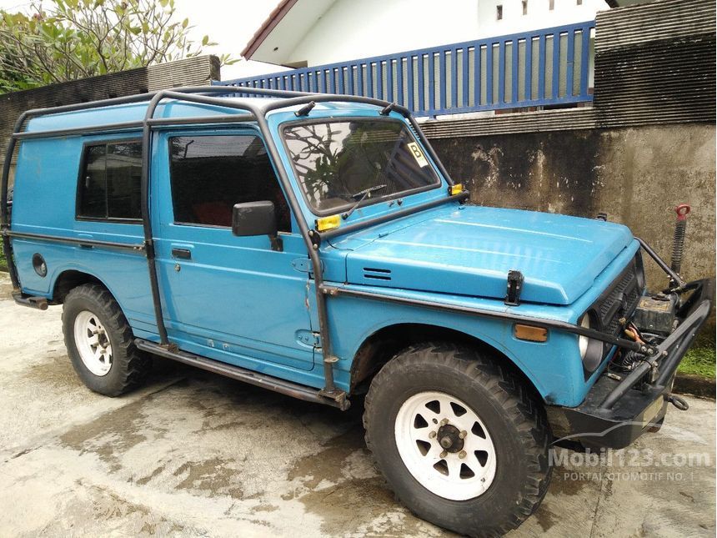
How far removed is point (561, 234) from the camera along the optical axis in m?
3.01

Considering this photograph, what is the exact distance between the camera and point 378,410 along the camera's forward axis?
110 inches

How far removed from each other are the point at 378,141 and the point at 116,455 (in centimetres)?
270

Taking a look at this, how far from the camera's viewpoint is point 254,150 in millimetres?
3145

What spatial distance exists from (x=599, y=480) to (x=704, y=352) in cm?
211

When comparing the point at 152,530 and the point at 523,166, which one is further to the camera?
the point at 523,166

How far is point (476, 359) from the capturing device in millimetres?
2543

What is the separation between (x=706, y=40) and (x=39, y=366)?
6469 mm

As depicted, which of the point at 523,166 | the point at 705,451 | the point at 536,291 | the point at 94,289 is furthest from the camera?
the point at 523,166

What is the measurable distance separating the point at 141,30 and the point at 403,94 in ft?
21.7

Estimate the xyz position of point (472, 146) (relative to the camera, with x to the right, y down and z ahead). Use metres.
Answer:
(1.17, -1.26, 5.54)

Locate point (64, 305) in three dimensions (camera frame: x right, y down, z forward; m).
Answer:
(-2.49, 0.31, 4.58)

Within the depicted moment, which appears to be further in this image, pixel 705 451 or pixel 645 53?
pixel 645 53

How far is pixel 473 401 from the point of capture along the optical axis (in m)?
2.49

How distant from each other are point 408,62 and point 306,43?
584 centimetres

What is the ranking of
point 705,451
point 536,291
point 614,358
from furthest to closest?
1. point 705,451
2. point 614,358
3. point 536,291

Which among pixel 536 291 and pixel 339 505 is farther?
pixel 339 505

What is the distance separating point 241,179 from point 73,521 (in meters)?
2.10

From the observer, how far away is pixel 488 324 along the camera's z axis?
242cm

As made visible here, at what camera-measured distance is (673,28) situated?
4.36m

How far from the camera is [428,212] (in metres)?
3.64

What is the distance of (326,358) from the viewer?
2.94 meters

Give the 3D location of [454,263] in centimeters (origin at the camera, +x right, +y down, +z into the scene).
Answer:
(46, -2, 258)
